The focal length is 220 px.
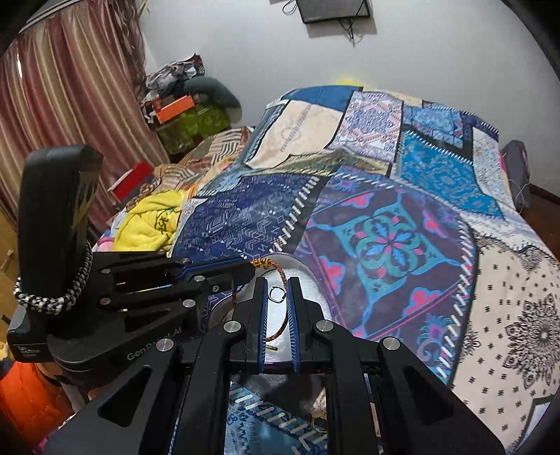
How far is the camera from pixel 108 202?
1369 millimetres

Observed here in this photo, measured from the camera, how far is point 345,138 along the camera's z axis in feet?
1.596

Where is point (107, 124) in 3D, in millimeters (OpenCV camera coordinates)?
(-1344, -872, 1219)

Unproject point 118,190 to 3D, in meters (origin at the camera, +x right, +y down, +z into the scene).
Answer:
(-0.854, -0.226, 0.963)

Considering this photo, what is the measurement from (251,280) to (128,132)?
1.890 m

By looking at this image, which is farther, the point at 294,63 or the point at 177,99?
the point at 177,99

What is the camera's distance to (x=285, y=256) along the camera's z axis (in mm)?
187

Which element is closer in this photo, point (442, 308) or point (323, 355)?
point (323, 355)

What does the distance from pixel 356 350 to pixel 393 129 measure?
22.43 inches

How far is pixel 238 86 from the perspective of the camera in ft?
4.539

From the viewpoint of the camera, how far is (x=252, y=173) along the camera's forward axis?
0.366 metres

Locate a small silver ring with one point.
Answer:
(276, 293)

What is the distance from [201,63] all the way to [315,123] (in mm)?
1502

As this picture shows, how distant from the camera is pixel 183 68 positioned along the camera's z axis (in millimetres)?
1175

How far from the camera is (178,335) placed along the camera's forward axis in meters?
0.091

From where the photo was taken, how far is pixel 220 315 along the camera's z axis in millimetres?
164

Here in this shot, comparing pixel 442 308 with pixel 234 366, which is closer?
pixel 234 366

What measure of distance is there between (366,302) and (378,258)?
4.3cm
